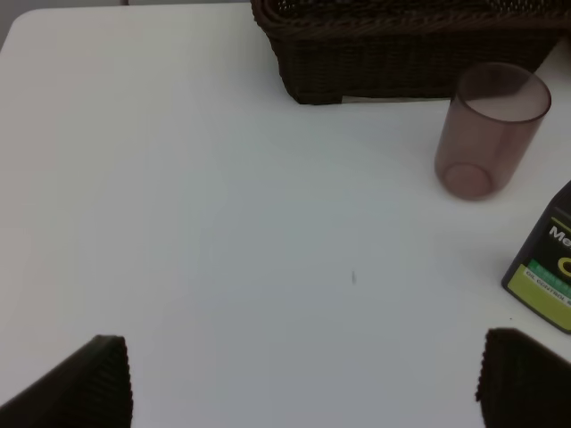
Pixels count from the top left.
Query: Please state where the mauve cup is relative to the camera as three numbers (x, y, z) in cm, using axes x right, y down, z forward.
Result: 15.4, -6.0, 41.0
